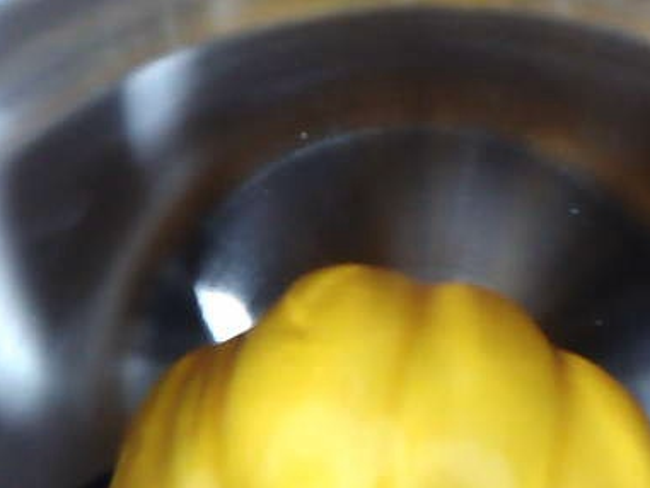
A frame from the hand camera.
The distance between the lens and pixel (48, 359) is 0.135 m.
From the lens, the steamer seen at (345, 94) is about 0.117 m away.
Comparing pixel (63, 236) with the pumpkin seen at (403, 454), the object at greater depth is pixel (63, 236).
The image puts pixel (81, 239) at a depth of 0.126 m.
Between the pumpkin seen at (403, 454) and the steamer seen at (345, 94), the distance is 0.063 m.
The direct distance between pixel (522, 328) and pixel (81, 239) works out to 0.073 m.
